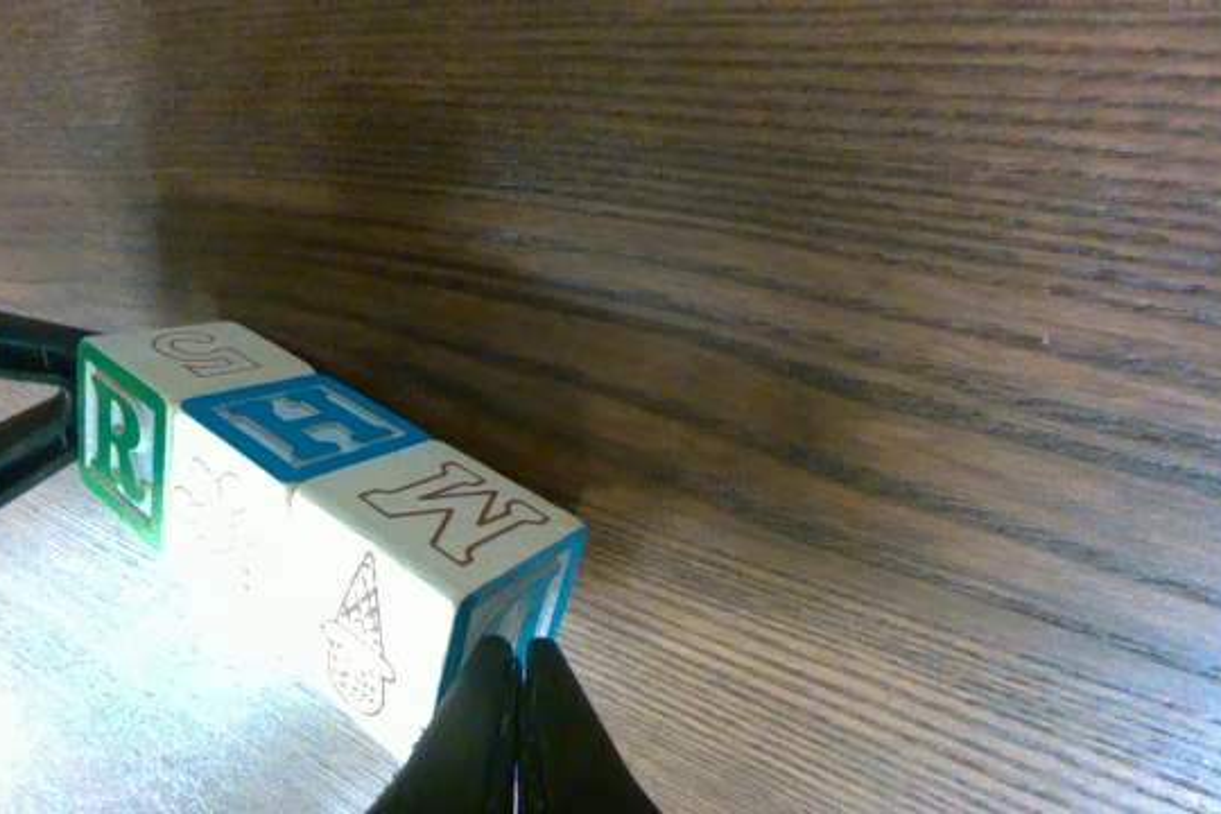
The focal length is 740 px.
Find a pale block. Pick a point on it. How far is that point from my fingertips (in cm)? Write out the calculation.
Where the fingertips would meet: at (509, 674), depth ≈ 9.5 cm
Pale block: at (435, 555), depth ≈ 9.1 cm
Forward = object depth − fingertip depth = 9.1 − 9.5 = -0.4 cm
Right of the fingertips ≈ -0.9 cm
Down from the fingertips ≈ -1.6 cm
Total distance = √(forward² + right² + down²) = √((-0.4)² + (-0.9)² + (-1.6)²) = 1.9 cm
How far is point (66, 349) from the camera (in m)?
0.133
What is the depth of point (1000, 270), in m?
0.082
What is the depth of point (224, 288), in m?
0.150
